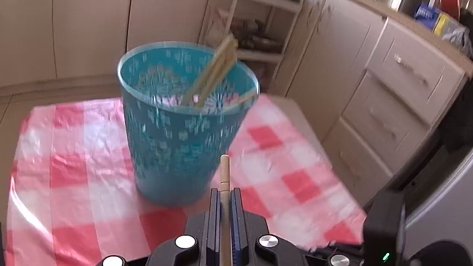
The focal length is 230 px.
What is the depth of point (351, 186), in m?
0.834
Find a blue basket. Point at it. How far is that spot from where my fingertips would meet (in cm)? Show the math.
Where the fingertips would meet: pixel (220, 197), depth ≈ 13.1 cm
Blue basket: pixel (177, 145), depth ≈ 19.1 cm
Ahead = object depth - fingertip depth = 19.1 - 13.1 = 6.0 cm
Right of the fingertips ≈ -3.6 cm
Down from the fingertips ≈ -2.7 cm
Total distance = sqrt(ahead^2 + right^2 + down^2) = sqrt(6.0^2 + (-3.6)^2 + (-2.7)^2) = 7.5 cm
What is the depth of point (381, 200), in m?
0.149
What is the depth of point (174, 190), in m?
0.244
